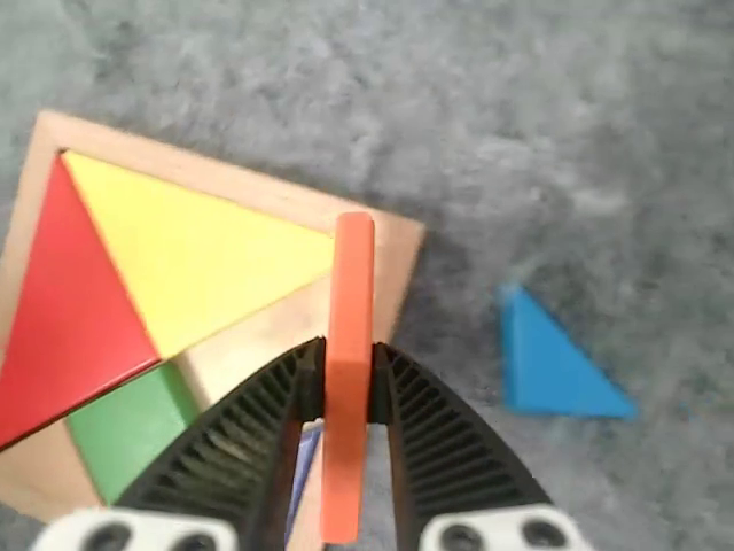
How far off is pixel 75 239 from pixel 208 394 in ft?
0.207

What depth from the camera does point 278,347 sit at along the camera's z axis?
0.151 metres

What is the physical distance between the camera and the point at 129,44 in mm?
164

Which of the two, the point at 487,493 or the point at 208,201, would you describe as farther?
the point at 208,201

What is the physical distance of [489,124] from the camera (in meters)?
0.144

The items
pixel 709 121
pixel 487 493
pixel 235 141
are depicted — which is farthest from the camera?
pixel 235 141

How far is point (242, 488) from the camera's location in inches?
3.22

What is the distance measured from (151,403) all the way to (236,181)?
0.070m

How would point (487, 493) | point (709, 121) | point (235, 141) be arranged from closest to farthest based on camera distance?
point (487, 493) → point (709, 121) → point (235, 141)

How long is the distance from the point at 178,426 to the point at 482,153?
0.387ft

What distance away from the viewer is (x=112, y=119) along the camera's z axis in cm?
16.5

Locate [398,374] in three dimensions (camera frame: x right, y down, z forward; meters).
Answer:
(0.005, 0.023, 0.119)

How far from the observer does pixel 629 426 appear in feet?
0.466

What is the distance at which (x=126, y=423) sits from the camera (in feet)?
0.507

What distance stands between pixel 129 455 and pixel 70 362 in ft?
0.112

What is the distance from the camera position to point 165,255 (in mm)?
152

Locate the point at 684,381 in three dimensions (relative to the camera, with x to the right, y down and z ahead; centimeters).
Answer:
(8.2, 2.8, 13.9)

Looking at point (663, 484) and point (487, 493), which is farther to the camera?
point (663, 484)

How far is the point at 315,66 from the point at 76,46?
0.082 meters

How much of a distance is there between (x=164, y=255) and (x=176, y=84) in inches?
2.10

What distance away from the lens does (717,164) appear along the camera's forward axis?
13.6 centimetres

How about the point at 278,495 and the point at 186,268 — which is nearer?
the point at 278,495

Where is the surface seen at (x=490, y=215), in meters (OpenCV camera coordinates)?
(0.032, -0.017, 0.145)
